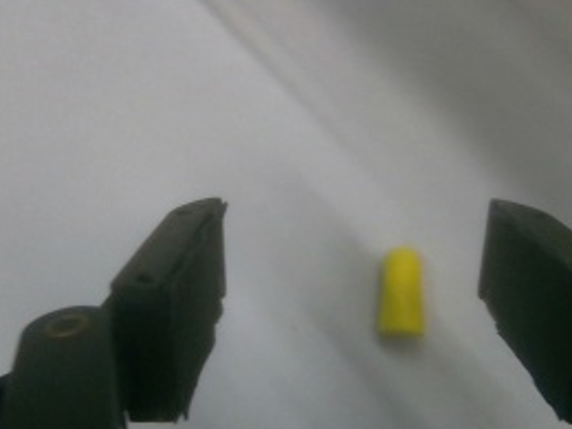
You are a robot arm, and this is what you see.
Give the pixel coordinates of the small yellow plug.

(401, 291)

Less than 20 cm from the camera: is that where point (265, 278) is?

yes

